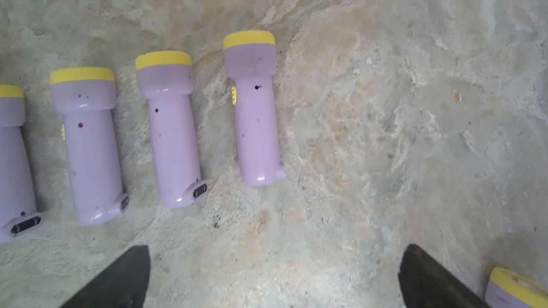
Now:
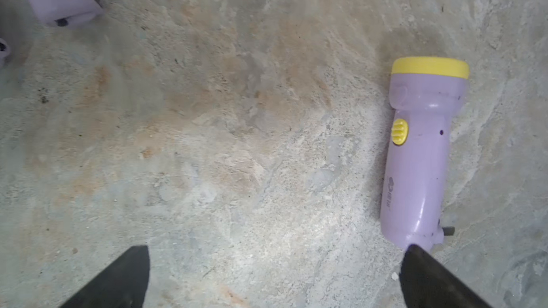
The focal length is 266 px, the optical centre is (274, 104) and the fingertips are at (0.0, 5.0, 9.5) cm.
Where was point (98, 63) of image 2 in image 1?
[263, 206]
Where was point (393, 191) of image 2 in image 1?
out of view
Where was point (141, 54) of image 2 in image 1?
[297, 207]
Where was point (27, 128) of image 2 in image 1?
[198, 244]
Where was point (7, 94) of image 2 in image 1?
[189, 213]
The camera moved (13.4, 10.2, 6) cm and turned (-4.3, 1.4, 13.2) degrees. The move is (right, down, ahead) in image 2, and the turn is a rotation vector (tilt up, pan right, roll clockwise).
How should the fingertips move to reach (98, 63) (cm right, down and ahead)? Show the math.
Match in image 1: (263, 206)
Lens distortion: small
Without the rotation = (263, 206) rotated by (4.3, -1.4, -13.2) degrees = (278, 184)
Disparity in x = 278 - 98 = 180 px
Pixels from centre = 278 - 274 = 4 px
Depth = (focal length × move right - pixels from centre × move ahead) / disparity = (266 × 13.4 - 4 × 6) / 180 = (3564.4 - 24) / 180 = 3540.4 / 180 = 19.7 cm
Right of the camera = (x - centre x) × depth / focal length = (98 - 274) × 19.7 / 266 = -13.0 cm
Down from the camera = (y - centre y) × depth / focal length = (63 - 104) × 19.7 / 266 = -3.0 cm
Offset = (right, down, depth) - fingertips = (-13.0, -3.0, 19.7) - (0.0, 5.0, 9.5) = (-13.0, -8.0, 10.2) cm
Between the fingers? no
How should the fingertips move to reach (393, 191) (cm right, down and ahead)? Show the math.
Match in image 1: out of view, so can't triangulate
Depth ≈ 18.8 cm
Right of the camera ≈ 8.4 cm
Down from the camera ≈ 5.8 cm
Offset = (right, down, depth) - fingertips = (8.4, 5.8, 18.8) - (0.0, 5.0, 9.5) = (8.4, 0.8, 9.3) cm
Between the fingers? no
